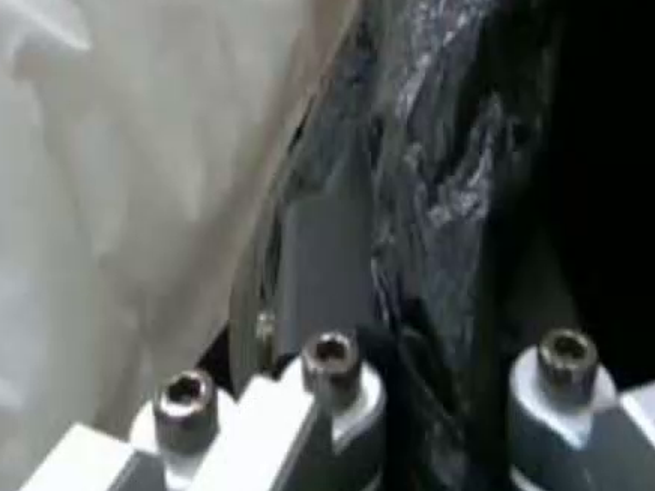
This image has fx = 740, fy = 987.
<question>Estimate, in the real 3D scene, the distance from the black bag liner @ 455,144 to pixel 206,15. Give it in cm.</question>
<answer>36.5 cm</answer>
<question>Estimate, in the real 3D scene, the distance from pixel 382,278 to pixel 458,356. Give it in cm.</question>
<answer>1.5 cm</answer>
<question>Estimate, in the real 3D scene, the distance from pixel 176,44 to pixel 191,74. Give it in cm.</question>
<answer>1.6 cm</answer>
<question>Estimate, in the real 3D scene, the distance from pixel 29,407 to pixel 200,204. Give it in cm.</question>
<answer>13.4 cm</answer>
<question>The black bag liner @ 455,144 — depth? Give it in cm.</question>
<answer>10.4 cm</answer>
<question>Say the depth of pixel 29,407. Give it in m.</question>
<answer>0.338 m</answer>
